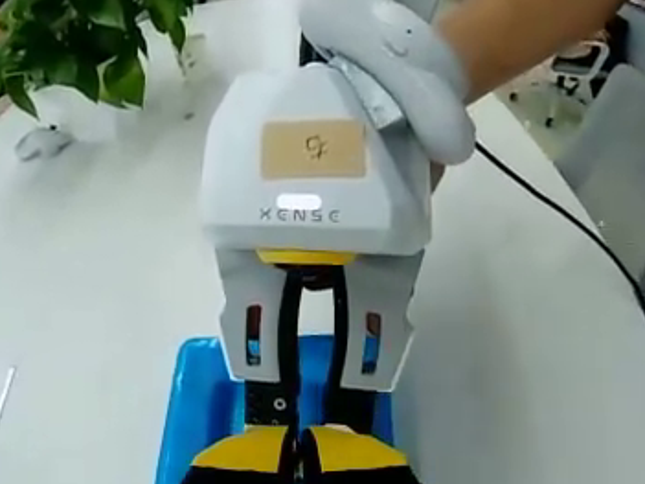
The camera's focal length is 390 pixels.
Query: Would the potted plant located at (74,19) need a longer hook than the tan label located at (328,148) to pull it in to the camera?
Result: yes
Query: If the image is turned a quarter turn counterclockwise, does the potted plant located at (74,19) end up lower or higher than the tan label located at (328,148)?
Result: lower
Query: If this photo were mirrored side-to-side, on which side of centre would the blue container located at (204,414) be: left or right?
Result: right
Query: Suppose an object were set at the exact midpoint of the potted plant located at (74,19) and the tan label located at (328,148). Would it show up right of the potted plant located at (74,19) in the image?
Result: yes
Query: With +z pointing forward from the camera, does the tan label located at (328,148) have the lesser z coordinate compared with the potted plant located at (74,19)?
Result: yes
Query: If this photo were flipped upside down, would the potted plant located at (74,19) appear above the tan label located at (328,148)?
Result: no
